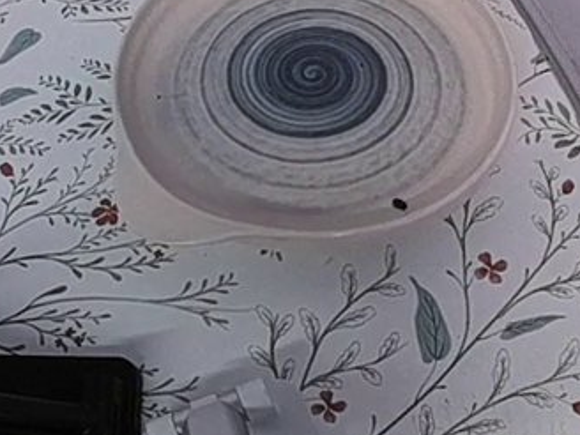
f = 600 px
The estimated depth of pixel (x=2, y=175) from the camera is 27.2 centimeters.
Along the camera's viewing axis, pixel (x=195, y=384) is 22.3 centimeters out.
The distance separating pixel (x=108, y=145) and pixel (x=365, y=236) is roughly 12.7 centimeters.
